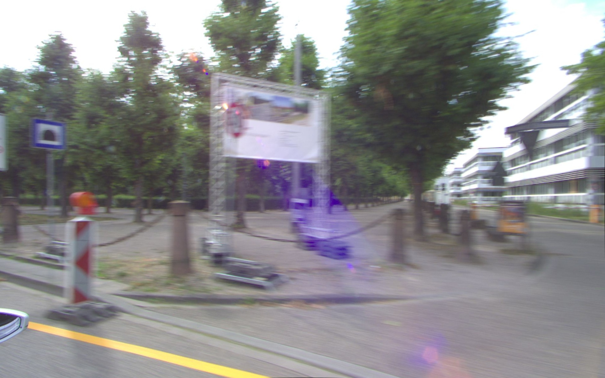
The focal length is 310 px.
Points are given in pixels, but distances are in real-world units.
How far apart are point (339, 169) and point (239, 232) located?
44.0ft

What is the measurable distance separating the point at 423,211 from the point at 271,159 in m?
5.30

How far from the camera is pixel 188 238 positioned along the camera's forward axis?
5158mm

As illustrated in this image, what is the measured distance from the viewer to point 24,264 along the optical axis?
6331mm

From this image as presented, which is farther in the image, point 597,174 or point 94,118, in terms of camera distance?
point 597,174

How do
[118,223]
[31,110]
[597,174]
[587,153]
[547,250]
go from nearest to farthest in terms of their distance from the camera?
[547,250] < [118,223] < [31,110] < [597,174] < [587,153]

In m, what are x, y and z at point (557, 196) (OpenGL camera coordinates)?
(23.96, -0.15, -29.11)

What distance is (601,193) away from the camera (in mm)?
23938

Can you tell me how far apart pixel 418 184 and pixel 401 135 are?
210 centimetres

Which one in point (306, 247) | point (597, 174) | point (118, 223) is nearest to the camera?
point (306, 247)

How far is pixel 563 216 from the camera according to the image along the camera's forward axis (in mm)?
24348

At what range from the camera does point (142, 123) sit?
14.2 m

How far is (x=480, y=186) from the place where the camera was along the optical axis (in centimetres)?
6695

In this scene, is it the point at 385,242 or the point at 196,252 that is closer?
the point at 196,252

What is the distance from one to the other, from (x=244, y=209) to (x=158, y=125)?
6.35 metres

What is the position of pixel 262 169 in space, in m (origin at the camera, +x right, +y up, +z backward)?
(-3.71, 2.20, -28.02)

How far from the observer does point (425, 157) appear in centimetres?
959

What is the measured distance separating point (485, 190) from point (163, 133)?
7661cm

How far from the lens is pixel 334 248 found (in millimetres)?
6873

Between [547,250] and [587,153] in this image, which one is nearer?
[547,250]

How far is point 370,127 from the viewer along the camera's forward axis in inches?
355

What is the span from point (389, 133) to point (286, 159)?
4.77m

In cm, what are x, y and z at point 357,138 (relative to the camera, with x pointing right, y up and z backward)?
(171, 169, -966)
